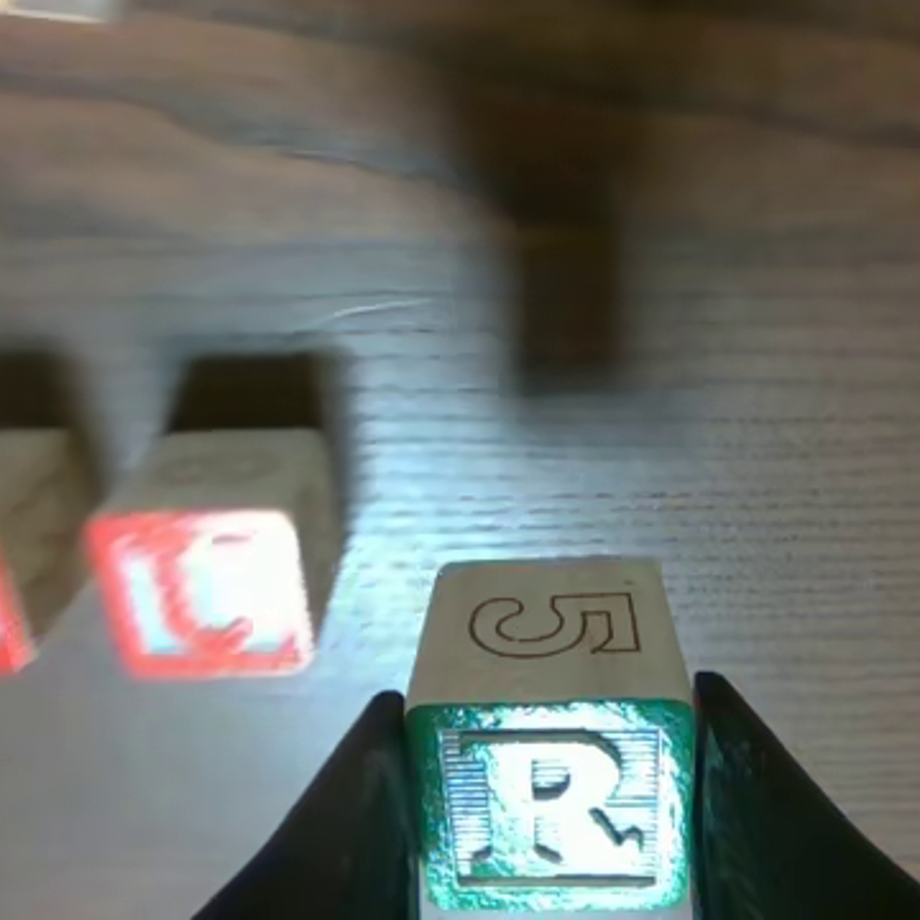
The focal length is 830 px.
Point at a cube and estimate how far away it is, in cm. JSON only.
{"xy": [548, 719], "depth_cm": 8.4}
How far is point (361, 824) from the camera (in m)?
0.068
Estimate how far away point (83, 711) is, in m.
0.174
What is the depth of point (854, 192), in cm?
13.5
